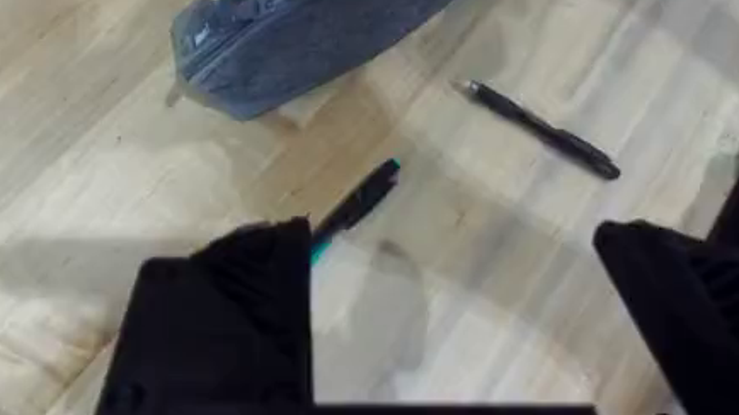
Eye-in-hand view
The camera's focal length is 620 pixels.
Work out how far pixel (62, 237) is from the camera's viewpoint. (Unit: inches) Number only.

13.0

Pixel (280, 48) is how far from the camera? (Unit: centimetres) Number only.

33.3

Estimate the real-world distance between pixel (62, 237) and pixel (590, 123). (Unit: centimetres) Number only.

37.7

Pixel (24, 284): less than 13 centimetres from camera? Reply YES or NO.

NO

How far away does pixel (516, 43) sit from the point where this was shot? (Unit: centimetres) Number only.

47.1

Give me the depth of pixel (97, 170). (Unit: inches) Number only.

13.5

